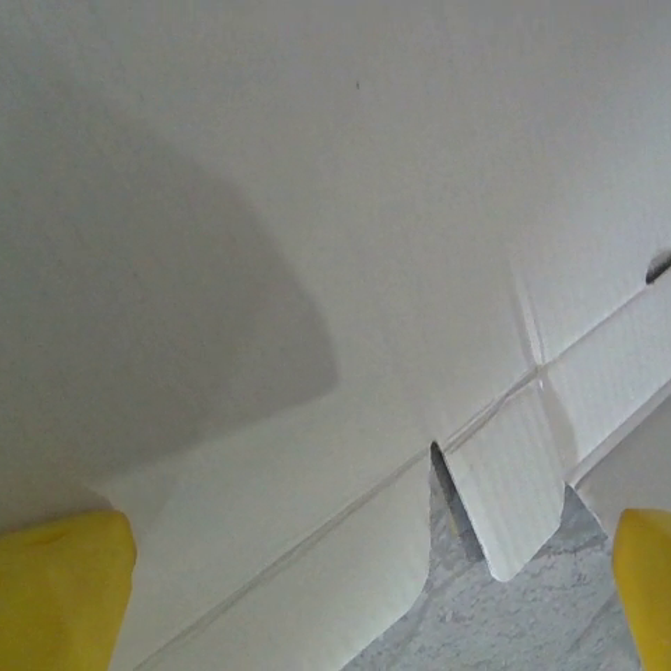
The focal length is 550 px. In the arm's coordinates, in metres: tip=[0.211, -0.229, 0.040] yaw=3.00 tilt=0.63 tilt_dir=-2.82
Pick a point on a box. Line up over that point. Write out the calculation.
Box: pixel (246, 252)
Spot straight below the gripper: (300, 483)
Error right in the picture ≈ -0.010 m
Error up in the picture ≈ 0.049 m
Picture right, in the arm's axes = (cos(yaw), sin(yaw)) = (cos(3.00), sin(3.00)) = (-0.990, 0.141)
Picture up, in the arm's axes = (-sin(yaw), cos(yaw)) = (-0.141, -0.990)
Move = error right × picture right + error up × picture up = -0.010 × (-0.990, 0.141) + 0.049 × (-0.141, -0.990) = (0.003, -0.050) m
New position = tip + move = (0.211, -0.229) + (0.003, -0.050) = (0.214, -0.279) m
Length of the move = √(0.003² + (-0.050)²) = 0.050 m
Lined up already (within 0.02 m)? 0.050 ≥ 0.02, so no
